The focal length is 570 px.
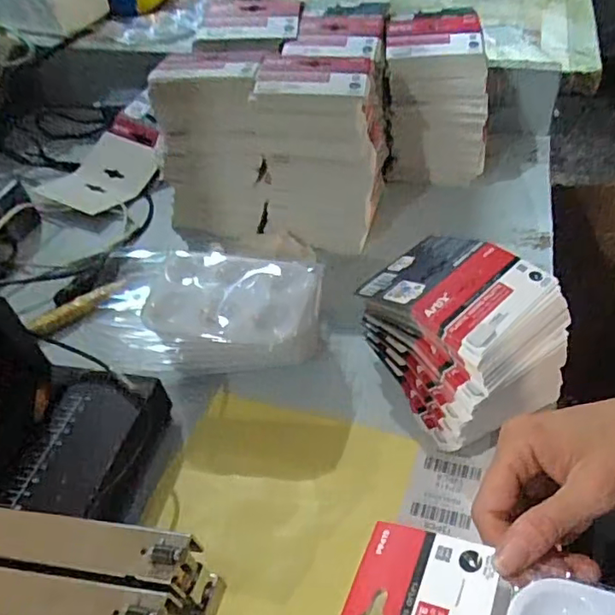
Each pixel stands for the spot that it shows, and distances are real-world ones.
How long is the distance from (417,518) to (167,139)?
432 mm

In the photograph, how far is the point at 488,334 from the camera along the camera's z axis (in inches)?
15.39

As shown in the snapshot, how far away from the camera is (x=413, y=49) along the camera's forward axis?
63.0 centimetres

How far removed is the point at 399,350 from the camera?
17.26 inches

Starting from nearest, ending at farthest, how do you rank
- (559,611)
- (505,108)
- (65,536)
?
1. (559,611)
2. (65,536)
3. (505,108)

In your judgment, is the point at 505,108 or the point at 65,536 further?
the point at 505,108

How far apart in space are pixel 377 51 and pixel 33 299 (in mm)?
431

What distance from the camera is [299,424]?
18.20 inches

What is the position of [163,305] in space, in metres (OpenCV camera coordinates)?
(-0.108, 0.001, 0.467)

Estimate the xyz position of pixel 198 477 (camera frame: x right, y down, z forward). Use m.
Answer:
(-0.081, 0.131, 0.438)

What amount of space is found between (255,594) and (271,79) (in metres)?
0.439

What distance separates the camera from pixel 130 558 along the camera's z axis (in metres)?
0.279

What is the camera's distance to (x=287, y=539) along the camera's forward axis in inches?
15.55

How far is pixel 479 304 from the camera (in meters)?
0.410

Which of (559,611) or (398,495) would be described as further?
(398,495)

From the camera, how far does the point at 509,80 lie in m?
0.702

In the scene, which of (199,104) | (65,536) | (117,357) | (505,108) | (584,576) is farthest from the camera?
(505,108)

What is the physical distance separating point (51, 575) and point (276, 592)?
0.486ft

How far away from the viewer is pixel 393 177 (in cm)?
68.6

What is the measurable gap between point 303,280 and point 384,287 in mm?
68

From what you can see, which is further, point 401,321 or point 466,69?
point 466,69

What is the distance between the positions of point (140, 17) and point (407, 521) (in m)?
0.836

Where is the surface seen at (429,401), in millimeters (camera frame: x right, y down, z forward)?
(93, 72, 421)
